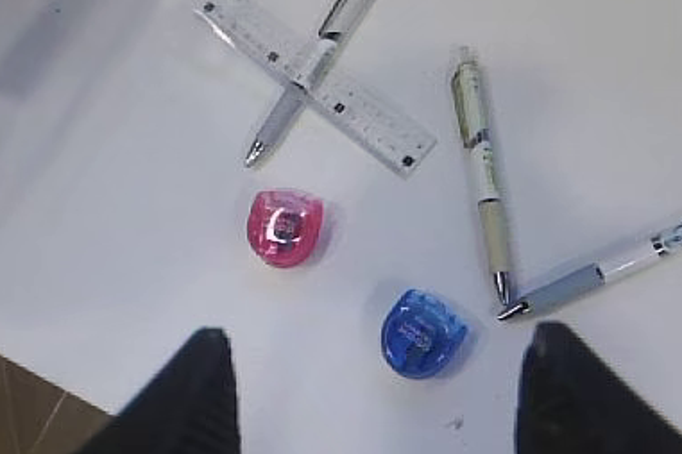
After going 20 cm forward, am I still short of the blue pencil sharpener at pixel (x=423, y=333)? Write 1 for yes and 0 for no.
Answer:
1
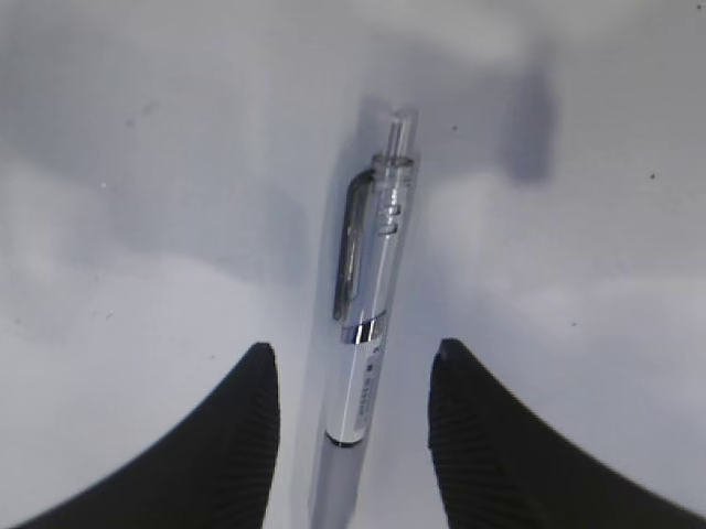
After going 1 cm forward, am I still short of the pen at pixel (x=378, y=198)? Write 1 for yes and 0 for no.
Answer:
1
